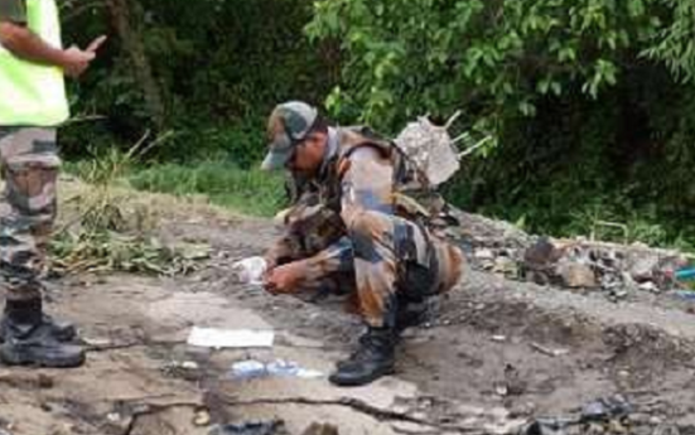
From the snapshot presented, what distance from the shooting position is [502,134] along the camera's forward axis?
546 inches

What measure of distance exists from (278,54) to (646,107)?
18.6 ft

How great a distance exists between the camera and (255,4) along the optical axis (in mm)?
19278

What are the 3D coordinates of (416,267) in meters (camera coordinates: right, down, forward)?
(0.25, 0.18, 6.54)

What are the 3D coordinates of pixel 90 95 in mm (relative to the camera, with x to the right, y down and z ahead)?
(-2595, -1234, 18279)

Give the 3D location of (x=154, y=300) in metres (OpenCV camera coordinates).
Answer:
(-0.80, 0.34, 7.46)

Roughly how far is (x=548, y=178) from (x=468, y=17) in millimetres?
2606

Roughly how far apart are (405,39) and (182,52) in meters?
6.08

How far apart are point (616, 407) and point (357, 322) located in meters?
1.25

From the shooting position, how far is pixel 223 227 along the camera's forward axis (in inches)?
346

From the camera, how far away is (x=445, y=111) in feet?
43.2

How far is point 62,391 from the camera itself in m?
6.17

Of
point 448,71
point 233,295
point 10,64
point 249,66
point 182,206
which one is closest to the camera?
point 10,64

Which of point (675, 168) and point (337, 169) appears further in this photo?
point (675, 168)

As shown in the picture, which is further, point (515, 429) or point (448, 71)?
point (448, 71)

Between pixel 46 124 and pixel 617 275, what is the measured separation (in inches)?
123

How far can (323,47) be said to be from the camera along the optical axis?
19.0 m

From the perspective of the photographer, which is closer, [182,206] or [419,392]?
[419,392]

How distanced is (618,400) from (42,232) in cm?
213

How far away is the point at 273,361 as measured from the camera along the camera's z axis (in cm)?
672

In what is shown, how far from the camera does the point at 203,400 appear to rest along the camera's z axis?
20.7ft

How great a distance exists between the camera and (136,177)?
13611mm

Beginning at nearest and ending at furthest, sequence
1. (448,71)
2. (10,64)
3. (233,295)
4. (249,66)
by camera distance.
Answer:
(10,64) < (233,295) < (448,71) < (249,66)
